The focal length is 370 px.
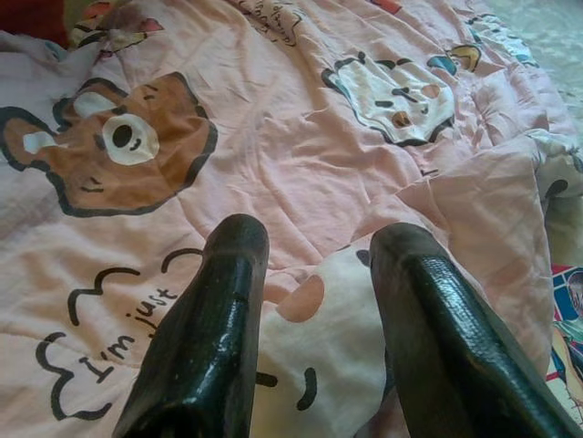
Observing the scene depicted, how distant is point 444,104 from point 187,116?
1.071 feet

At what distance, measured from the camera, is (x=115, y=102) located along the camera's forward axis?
38.1 centimetres

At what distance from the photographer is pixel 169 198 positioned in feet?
1.011

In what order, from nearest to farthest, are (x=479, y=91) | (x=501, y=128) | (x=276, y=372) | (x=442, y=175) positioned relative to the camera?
1. (x=276, y=372)
2. (x=442, y=175)
3. (x=501, y=128)
4. (x=479, y=91)

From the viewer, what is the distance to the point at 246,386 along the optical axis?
0.209 ft

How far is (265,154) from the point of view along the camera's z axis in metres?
0.368

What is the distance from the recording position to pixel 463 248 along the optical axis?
0.248m

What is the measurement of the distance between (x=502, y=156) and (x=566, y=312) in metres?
0.158

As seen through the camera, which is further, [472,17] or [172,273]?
[472,17]

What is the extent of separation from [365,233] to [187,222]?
0.147m

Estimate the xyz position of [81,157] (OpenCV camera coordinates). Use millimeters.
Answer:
(-181, -54, 312)

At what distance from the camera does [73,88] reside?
0.387 meters

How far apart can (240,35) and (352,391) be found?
1.603 feet

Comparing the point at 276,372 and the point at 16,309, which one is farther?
the point at 16,309

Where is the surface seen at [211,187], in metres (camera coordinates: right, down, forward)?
(-0.071, -0.029, 0.325)

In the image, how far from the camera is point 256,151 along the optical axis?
1.204ft

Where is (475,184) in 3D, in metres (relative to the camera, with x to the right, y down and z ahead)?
(0.128, -0.025, 0.253)

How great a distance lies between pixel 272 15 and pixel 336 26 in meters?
0.108

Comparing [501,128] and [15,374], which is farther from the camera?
[501,128]

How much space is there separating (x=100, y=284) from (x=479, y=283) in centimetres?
25.6

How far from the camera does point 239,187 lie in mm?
334

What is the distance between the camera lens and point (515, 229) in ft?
0.805

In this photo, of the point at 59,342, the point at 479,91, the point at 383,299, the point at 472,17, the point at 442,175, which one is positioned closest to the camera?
the point at 383,299
